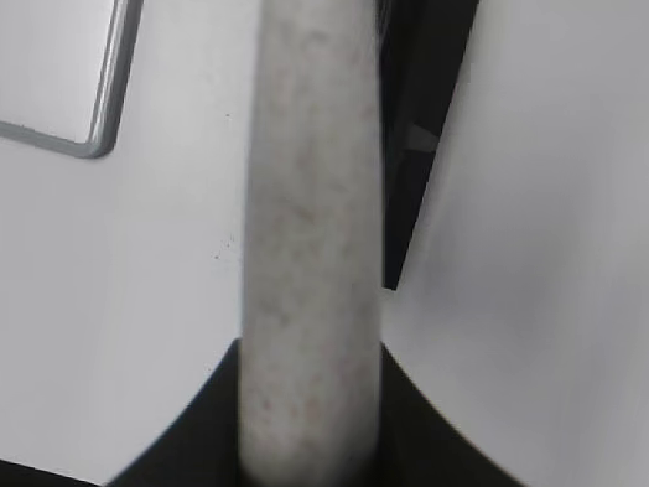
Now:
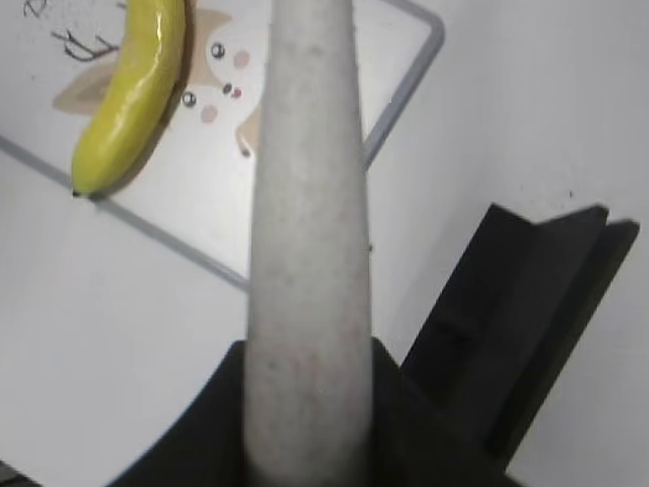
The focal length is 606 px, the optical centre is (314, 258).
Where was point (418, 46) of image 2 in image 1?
out of view
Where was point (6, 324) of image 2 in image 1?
out of view
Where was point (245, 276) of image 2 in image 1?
[46, 126]
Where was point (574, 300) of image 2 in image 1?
[400, 6]
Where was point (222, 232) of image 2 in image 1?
out of view
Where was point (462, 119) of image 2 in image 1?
out of view
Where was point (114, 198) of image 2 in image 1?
out of view
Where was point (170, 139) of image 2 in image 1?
out of view
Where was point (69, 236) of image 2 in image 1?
out of view
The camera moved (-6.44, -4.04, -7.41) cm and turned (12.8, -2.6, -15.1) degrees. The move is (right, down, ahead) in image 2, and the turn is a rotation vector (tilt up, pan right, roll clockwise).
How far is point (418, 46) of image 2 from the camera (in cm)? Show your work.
In image 1: out of view, so can't triangulate
Depth by eye ≈ 39.5 cm
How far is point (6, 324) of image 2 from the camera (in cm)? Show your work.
In image 1: out of view, so can't triangulate
Depth by eye ≈ 42.6 cm
